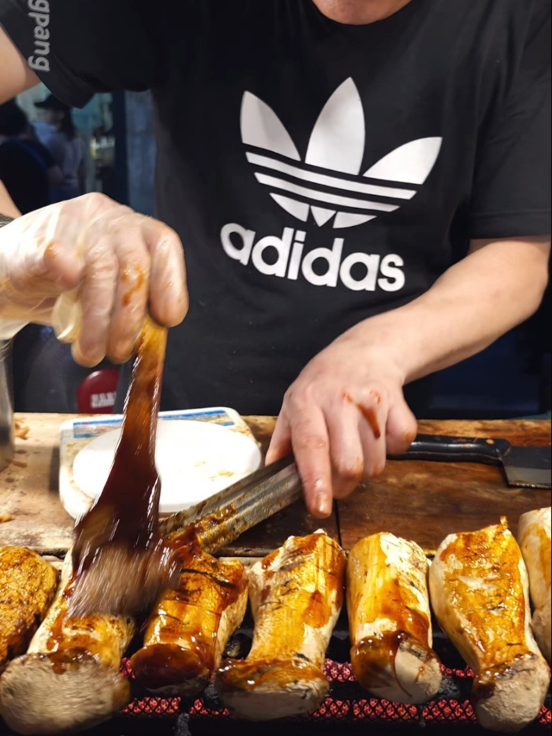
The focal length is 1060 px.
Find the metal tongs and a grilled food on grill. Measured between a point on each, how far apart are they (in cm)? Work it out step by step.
Metal tongs: pixel (238, 506), depth ~ 98.2 cm
Grilled food on grill: pixel (288, 630), depth ~ 84.2 cm
Offset across the image ~ 9.2 cm
Depth offset = 98.2 - 84.2 = 14.0 cm
Total distance = sqrt(offset across the image**2 + depth offset**2) = sqrt(9.2**2 + 14.0**2) = 16.8 cm
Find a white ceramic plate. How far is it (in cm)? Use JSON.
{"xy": [177, 461], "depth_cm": 108.4}
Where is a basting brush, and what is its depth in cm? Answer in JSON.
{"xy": [127, 505], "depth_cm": 84.0}
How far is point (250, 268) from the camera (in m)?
1.144
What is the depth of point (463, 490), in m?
1.108
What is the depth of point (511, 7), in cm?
93.6
